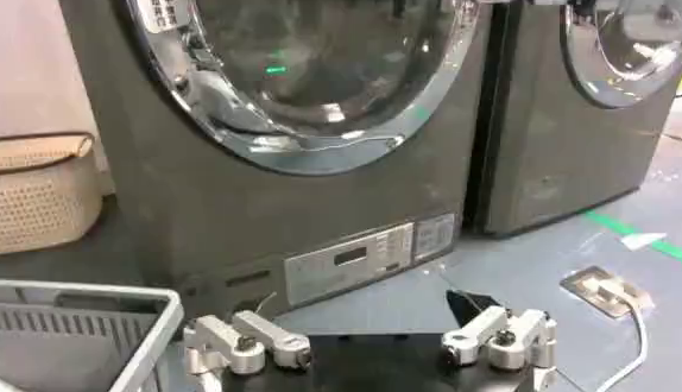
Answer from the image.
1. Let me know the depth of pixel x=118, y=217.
I'd estimate 1.149 m.
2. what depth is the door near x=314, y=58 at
Roughly 0.645 m.
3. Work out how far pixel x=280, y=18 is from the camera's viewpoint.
0.602 m, roughly.
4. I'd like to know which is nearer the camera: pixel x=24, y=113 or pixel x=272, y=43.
Pixel x=272, y=43, I think.
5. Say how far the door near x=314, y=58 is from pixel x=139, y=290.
That's roughly 0.428 m.
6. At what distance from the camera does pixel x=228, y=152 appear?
Around 0.600 m.
